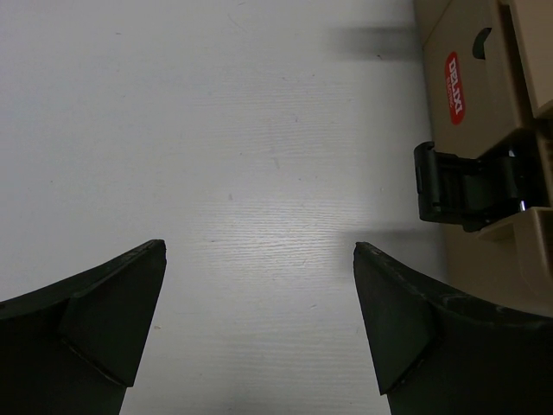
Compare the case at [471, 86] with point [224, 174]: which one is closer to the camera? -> The case at [471, 86] is closer.
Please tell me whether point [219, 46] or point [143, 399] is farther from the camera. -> Point [219, 46] lies farther out.
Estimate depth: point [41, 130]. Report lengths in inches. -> Looks like 15.7 in.
